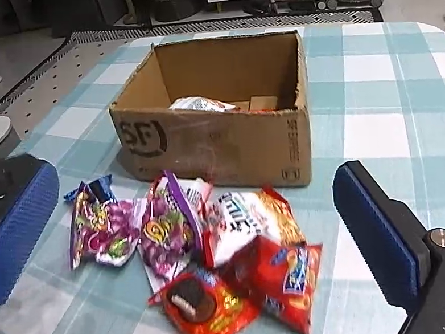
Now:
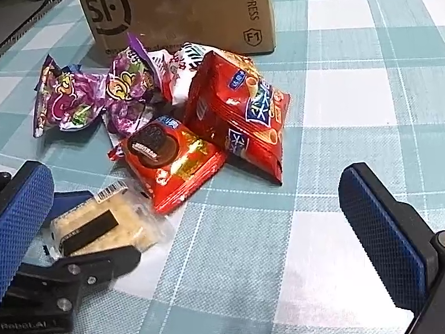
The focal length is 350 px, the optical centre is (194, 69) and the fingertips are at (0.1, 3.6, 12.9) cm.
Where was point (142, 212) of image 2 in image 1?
out of view
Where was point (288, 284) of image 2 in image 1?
out of view
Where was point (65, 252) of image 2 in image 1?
out of view
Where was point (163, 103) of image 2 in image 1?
[203, 259]
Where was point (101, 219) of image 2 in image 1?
out of view
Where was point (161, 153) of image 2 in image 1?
[200, 309]
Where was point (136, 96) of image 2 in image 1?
[176, 248]
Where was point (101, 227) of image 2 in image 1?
out of view
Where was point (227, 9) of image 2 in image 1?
[267, 150]
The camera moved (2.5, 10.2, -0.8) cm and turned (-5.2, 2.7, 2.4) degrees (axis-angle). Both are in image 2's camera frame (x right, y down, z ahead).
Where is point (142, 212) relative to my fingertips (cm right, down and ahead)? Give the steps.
Same point in image 1: out of view, so can't triangulate
Estimated depth ~ 22.0 cm
Right of the camera ~ -3.5 cm
Down from the camera ~ 9.6 cm
From the fingertips = (right, down, depth) - fingertips = (-3.5, 9.6, 22.0) - (0.1, 3.6, 12.9) = (-3.6, 6.0, 9.1) cm
Between the fingers? no
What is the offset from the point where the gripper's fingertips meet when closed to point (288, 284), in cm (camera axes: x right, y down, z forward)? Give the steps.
Same point in image 1: out of view, so can't triangulate
Estimated depth ~ 17.0 cm
Right of the camera ~ 5.4 cm
Down from the camera ~ 12.4 cm
From the fingertips = (right, down, depth) - fingertips = (5.4, 12.4, 17.0) - (0.1, 3.6, 12.9) = (5.3, 8.8, 4.1) cm
Between the fingers? no
